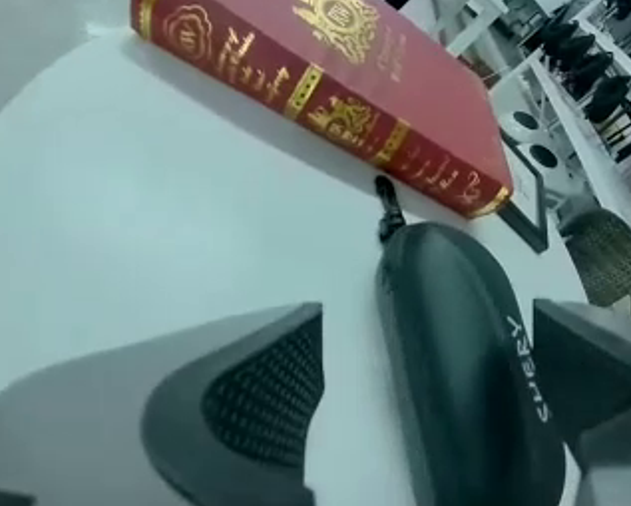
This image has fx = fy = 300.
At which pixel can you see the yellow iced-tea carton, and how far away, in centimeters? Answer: I'd need a view that shows the yellow iced-tea carton, and this one doesn't.
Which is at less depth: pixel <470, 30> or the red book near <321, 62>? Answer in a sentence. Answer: Pretty sure it's the red book near <321, 62>.
